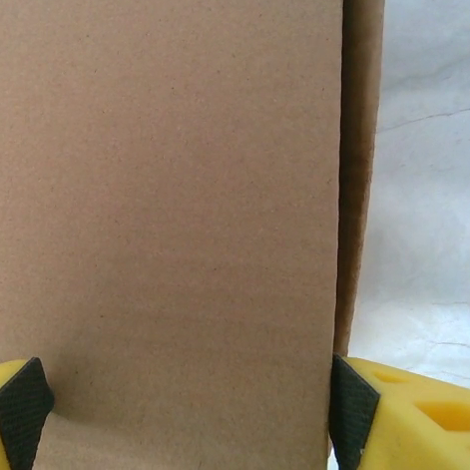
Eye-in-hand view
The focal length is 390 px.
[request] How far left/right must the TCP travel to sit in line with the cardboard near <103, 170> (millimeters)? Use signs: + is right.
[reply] -21
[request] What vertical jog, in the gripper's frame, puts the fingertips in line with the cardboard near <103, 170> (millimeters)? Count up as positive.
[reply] 42
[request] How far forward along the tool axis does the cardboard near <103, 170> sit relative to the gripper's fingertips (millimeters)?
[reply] 30
